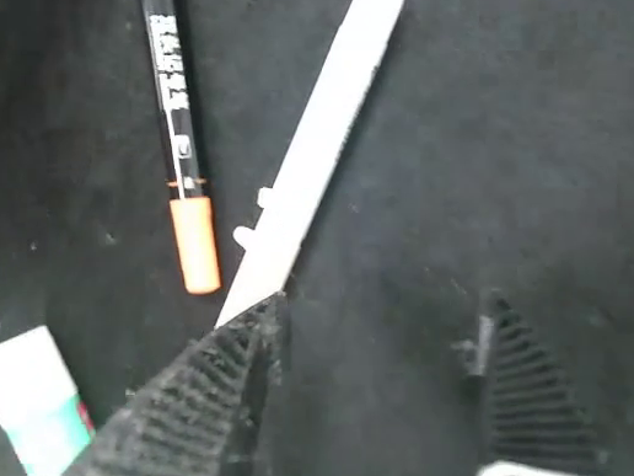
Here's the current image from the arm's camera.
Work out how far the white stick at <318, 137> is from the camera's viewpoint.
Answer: 0.148 metres
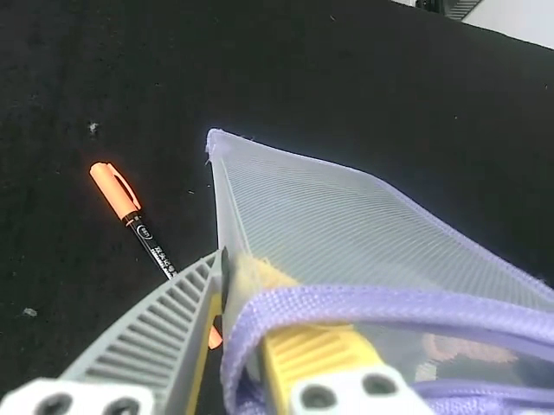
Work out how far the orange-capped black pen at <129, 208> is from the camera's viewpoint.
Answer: 0.263 metres
